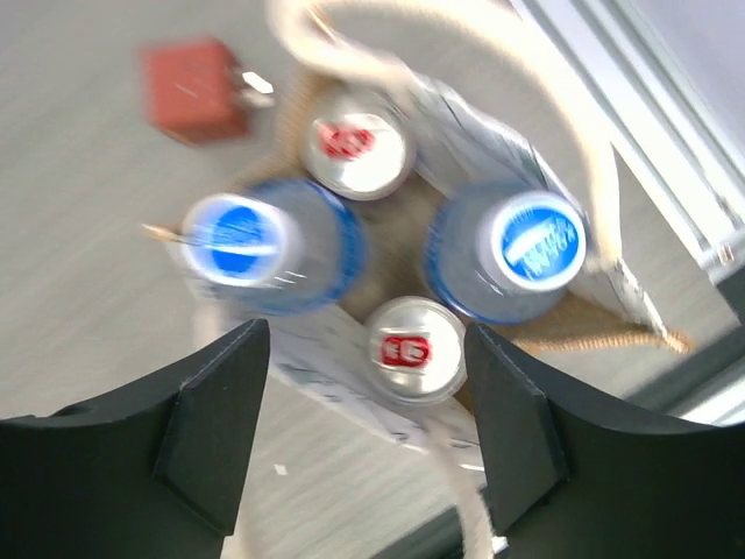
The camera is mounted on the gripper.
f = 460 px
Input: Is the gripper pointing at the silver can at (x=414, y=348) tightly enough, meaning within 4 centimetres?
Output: no
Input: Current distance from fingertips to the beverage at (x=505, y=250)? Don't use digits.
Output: five centimetres
